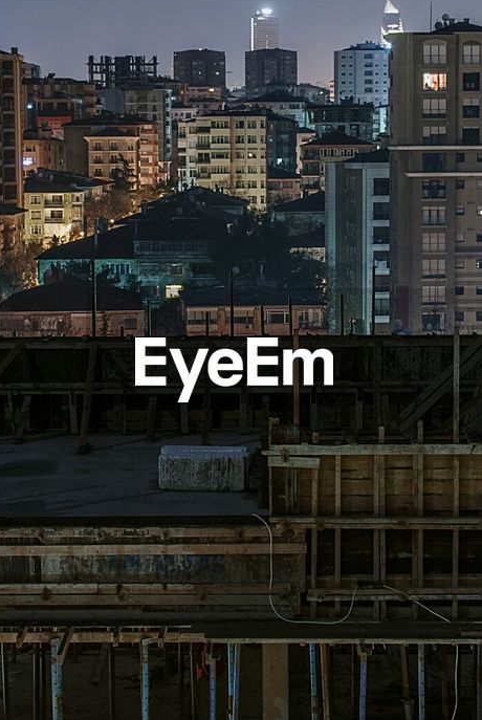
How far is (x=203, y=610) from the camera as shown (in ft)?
68.4

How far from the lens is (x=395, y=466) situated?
70.1 ft

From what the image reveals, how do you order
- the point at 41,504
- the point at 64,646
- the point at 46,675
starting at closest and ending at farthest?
1. the point at 64,646
2. the point at 41,504
3. the point at 46,675

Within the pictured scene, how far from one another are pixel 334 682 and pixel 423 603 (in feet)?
26.9

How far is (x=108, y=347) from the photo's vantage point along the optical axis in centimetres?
3353

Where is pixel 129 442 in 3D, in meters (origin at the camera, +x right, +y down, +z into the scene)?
(-2.08, 1.55, 31.01)

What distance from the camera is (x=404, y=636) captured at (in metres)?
20.2

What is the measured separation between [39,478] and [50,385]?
18.7 feet

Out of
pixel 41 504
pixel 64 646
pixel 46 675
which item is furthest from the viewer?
pixel 46 675

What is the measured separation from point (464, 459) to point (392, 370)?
12645mm

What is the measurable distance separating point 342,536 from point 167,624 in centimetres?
261

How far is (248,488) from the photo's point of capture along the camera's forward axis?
2531 cm

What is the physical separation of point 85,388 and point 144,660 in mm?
13406

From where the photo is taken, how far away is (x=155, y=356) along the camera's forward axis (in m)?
31.7

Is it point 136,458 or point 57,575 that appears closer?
point 57,575

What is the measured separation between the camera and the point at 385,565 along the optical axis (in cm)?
2129

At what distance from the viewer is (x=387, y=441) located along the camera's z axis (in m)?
21.7

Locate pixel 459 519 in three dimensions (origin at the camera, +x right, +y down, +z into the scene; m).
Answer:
(2.78, 2.03, 21.17)

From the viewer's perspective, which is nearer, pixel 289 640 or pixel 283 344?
pixel 289 640

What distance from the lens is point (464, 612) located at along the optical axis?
69.9 feet

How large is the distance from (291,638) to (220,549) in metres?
1.43

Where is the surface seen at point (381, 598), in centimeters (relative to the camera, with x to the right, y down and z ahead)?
(179, 304, 2116)

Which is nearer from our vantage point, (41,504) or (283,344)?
(41,504)
